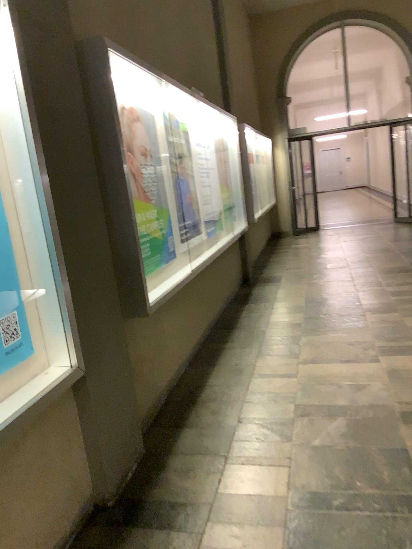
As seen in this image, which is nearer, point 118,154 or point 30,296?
point 30,296

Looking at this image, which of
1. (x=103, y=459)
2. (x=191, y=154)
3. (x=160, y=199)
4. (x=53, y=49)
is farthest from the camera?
(x=191, y=154)

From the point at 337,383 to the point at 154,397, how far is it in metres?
1.22

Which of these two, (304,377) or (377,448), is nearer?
(377,448)

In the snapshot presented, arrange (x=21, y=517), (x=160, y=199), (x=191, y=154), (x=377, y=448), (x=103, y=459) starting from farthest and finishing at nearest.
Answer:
(x=191, y=154)
(x=160, y=199)
(x=377, y=448)
(x=103, y=459)
(x=21, y=517)

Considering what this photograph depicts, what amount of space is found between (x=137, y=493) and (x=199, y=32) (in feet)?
14.3

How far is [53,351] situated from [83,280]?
384 millimetres

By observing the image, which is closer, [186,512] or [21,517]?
[21,517]

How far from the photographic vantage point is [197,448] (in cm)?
253

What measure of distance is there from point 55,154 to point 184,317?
198 cm

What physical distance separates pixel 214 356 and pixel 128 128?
6.48ft

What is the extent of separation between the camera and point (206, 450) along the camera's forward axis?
2494 mm

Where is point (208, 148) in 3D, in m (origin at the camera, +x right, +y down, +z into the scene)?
(0.03, -1.19, 4.50)

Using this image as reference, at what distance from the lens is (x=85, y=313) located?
6.79ft

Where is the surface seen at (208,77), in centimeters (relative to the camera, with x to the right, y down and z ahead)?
(3, -201, 479)

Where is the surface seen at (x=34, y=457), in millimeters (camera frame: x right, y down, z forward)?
(-652, 720, 1740)

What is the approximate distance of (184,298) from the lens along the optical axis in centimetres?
362

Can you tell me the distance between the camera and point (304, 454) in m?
2.35

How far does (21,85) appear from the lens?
1669 millimetres

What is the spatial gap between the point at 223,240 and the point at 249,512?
9.76 feet

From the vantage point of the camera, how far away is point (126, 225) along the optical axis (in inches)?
98.7

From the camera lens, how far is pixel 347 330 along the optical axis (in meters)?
4.05

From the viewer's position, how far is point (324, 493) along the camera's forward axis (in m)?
2.05
